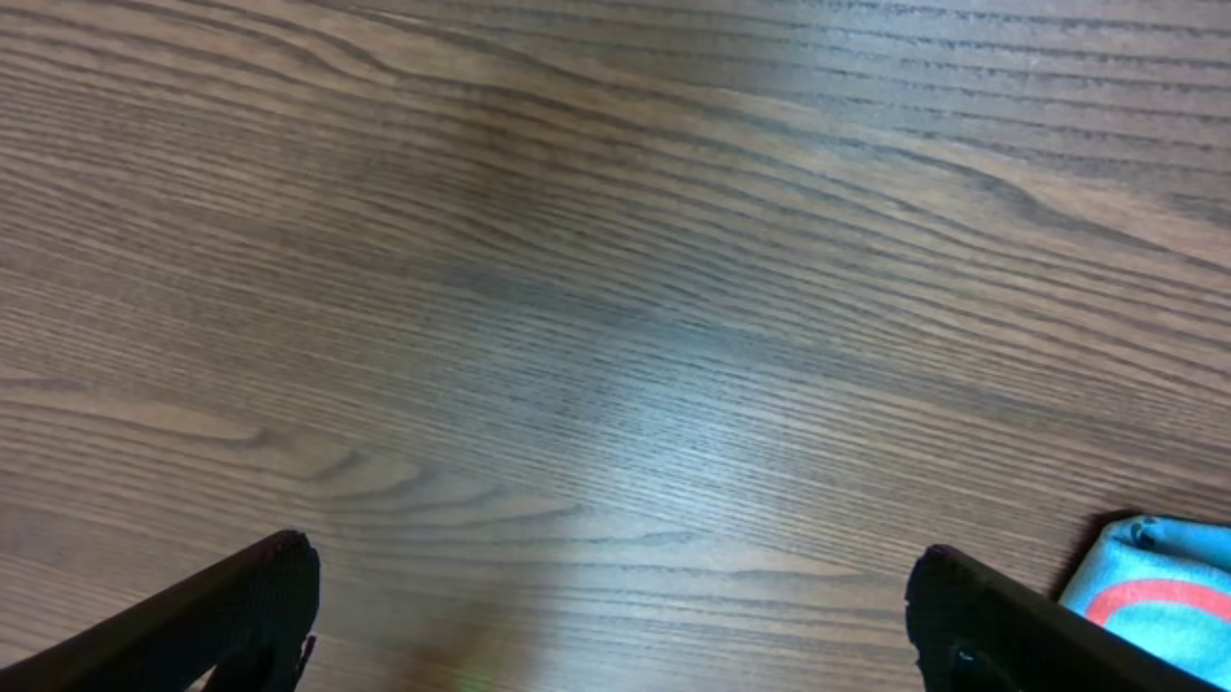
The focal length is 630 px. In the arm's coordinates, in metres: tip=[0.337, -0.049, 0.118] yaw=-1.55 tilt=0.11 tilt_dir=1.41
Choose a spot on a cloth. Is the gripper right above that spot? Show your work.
Cloth: at (1147, 587)
Spot straight below the gripper: (657, 289)
Error right in the picture: about 0.186 m
Error up in the picture: about -0.105 m
Picture right, in the arm's axes = (cos(yaw), sin(yaw)) = (cos(-1.55), sin(-1.55)) = (0.021, -1.000)
Picture up, in the arm's axes = (-sin(yaw), cos(yaw)) = (1.000, 0.021)
Move = error right * picture right + error up * picture up = 0.186 * (0.021, -1.000) + (-0.105) * (1.000, 0.021) = (-0.101, -0.188) m
New position = tip + move = (0.337, -0.049) + (-0.101, -0.188) = (0.236, -0.237) m
Length of the move = sqrt((-0.101)^2 + (-0.188)^2) = 0.213 m
Lined up (within 0.02 m)? 0.213 >= 0.02, so no
